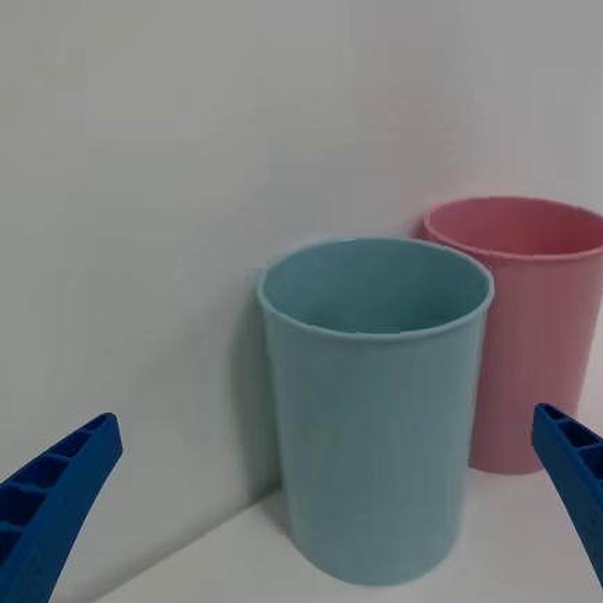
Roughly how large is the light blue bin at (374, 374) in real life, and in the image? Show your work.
Real span ≈ 26.5 cm
Edge pixels: (375, 239), (375, 584)
Span in pixels = 584 - 239 = 345 px
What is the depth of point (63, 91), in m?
0.31
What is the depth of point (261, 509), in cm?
47.5
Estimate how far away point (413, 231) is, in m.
0.53
